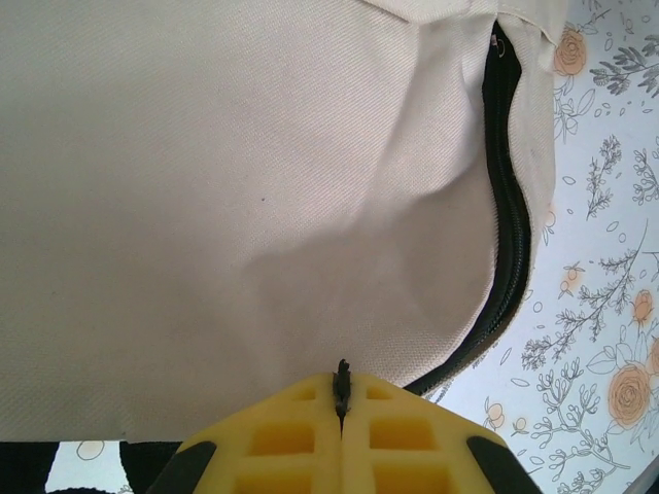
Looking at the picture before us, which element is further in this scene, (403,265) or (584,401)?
(584,401)

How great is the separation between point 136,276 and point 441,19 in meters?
0.160

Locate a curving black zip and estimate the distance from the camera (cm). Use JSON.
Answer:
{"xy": [511, 238], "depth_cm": 14.8}

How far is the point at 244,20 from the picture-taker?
14.3 cm

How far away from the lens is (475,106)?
0.174 metres

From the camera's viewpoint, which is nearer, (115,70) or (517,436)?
(115,70)

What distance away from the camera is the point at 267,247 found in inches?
5.90

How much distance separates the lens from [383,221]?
16.4 centimetres

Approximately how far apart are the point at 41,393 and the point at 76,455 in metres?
0.036

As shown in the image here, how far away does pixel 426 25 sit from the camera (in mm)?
169

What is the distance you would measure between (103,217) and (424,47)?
0.142 metres

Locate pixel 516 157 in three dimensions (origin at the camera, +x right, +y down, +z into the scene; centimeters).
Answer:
(7.3, -3.6, 16.0)

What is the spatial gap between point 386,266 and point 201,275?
0.231 ft

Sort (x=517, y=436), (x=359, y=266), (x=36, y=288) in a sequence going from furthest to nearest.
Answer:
(x=517, y=436), (x=359, y=266), (x=36, y=288)

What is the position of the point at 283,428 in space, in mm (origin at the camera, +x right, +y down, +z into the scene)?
(-9, 32, 70)

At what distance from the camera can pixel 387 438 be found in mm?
71

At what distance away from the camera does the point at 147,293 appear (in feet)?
0.448

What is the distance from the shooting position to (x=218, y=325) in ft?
0.468
